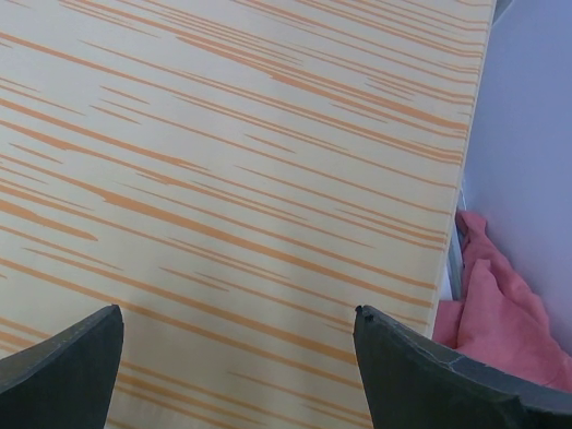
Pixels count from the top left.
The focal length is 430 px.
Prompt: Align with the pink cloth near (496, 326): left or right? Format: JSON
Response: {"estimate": "right"}

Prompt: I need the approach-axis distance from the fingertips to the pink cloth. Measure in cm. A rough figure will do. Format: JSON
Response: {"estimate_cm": 16}

